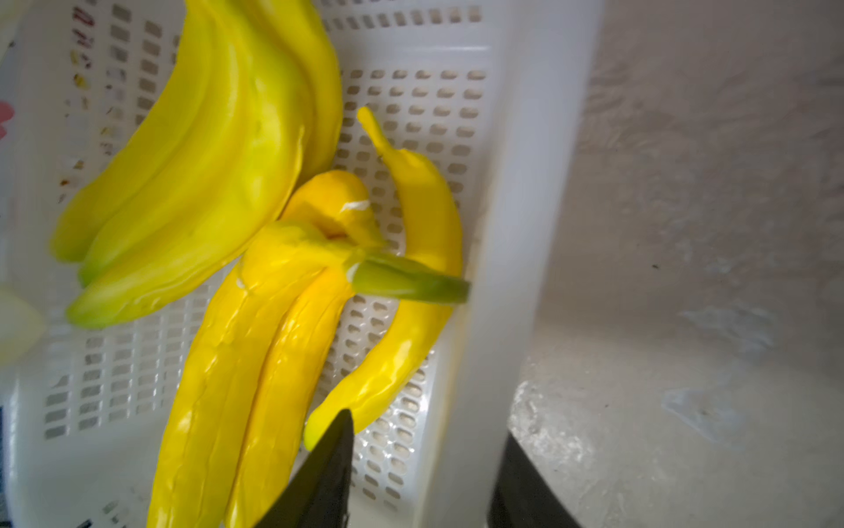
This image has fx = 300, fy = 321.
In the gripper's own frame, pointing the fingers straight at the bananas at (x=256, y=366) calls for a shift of 8.3 centimetres to the left and 2.4 centimetres down.
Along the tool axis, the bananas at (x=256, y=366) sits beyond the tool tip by 5.0 centimetres.
